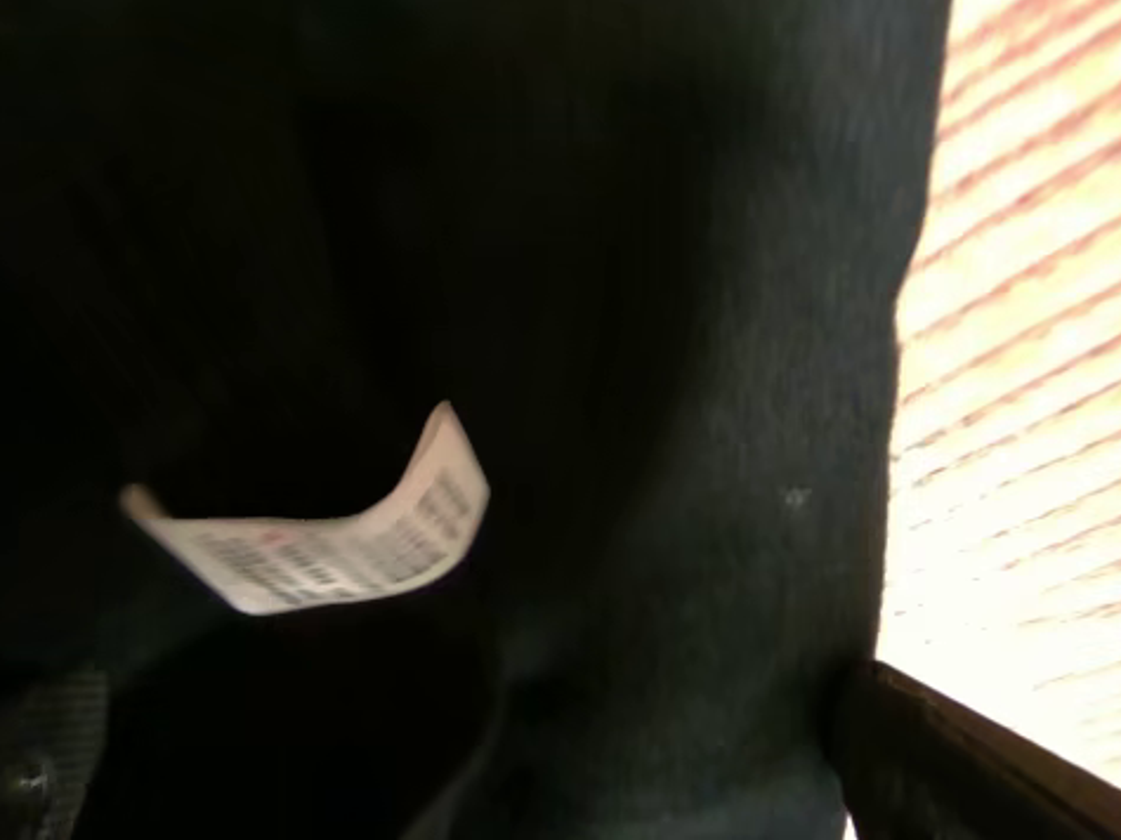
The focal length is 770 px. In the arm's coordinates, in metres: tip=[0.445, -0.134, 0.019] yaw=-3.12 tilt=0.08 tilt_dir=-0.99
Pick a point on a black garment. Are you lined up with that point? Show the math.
Black garment: pixel (145, 234)
Where the gripper would land: (476, 569)
Error right in the picture ≈ -0.045 m
Error up in the picture ≈ 0.051 m
Picture right, in the arm's axes = (cos(yaw), sin(yaw)) = (cos(-3.12), sin(-3.12)) = (-1.000, -0.022)
Picture up, in the arm's axes = (-sin(yaw), cos(yaw)) = (0.022, -1.000)
Move = error right × picture right + error up × picture up = -0.045 × (-1.000, -0.022) + 0.051 × (0.022, -1.000) = (0.046, -0.050) m
Target = tip + move = (0.445, -0.134) + (0.046, -0.050) = (0.491, -0.184) m
Distance to move = √(0.046² + (-0.050)²) = 0.068 m
Lined up (within 0.02 m)? 0.068 ≥ 0.02, so no
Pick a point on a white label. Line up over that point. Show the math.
White label: pixel (279, 565)
Where the gripper would land: (476, 569)
Error right in the picture ≈ -0.031 m
Error up in the picture ≈ 0.002 m
Picture right, in the arm's axes = (cos(yaw), sin(yaw)) = (cos(-3.12), sin(-3.12)) = (-1.000, -0.022)
Picture up, in the arm's axes = (-sin(yaw), cos(yaw)) = (0.022, -1.000)
Move = error right × picture right + error up × picture up = -0.031 × (-1.000, -0.022) + 0.002 × (0.022, -1.000) = (0.031, -0.001) m
Target = tip + move = (0.445, -0.134) + (0.031, -0.001) = (0.476, -0.135) m
Distance to move = √(0.031² + (-0.001)²) = 0.031 m
Lined up before the move (within 0.02 m)? 0.031 ≥ 0.02, so no
